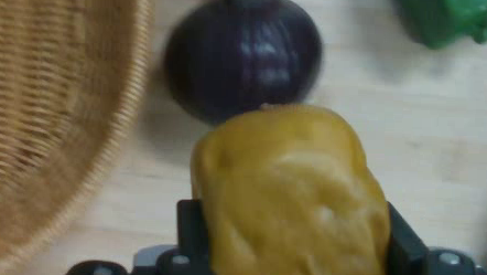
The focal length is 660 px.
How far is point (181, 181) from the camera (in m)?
0.376
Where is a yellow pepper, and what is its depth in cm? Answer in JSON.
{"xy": [292, 212], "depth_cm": 15.3}
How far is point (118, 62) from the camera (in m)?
0.353
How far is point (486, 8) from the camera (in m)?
0.322
